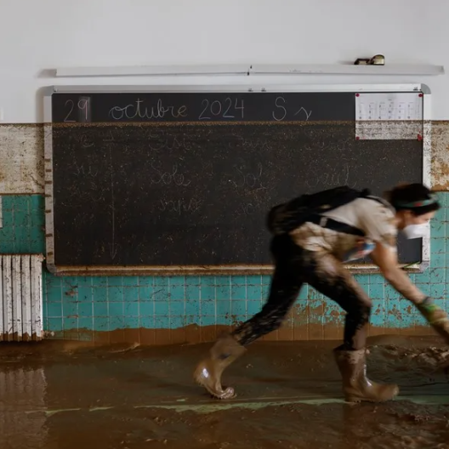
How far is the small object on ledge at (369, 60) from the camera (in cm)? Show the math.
Opposite edges: (354, 61), (385, 61)
Real span ≈ 23.0 cm
Span in the image = 385 − 354 = 31 px
Focal length ≈ 510 px
Distance from the camera = focal length × real span / span in the image = 510 × 23.0 / 31 = 378.4 cm
